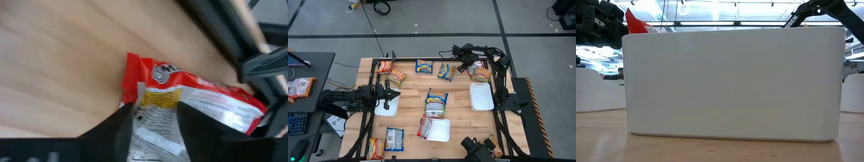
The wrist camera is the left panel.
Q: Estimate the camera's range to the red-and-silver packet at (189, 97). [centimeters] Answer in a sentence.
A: In camera coordinates, the red-and-silver packet at (189, 97) has a depth of 10.9 cm.
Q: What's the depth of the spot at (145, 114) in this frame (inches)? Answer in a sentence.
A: The spot at (145, 114) sits 4.1 in from the camera.
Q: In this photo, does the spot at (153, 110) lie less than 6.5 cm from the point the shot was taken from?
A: Nope
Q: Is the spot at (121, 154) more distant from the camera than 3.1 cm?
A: Yep
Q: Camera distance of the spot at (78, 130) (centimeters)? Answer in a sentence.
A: Measured from the camera, the spot at (78, 130) is 13.5 cm away.
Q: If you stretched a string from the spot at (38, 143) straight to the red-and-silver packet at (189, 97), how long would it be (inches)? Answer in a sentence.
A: Taking depth into account, the spot at (38, 143) and the red-and-silver packet at (189, 97) are 3.7 in apart.
